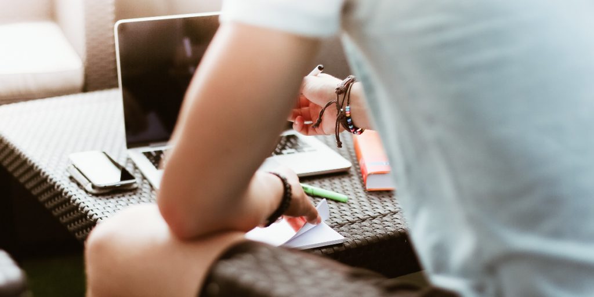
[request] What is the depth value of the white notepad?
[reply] 4 feet
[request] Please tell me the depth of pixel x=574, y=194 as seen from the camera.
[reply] 3 feet
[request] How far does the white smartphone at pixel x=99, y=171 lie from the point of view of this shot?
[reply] 4 feet
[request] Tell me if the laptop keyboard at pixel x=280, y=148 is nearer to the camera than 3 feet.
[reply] No
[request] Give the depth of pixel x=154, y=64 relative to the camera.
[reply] 5 feet
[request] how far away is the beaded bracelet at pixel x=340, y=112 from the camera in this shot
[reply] 4 feet
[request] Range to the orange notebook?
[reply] 4 feet
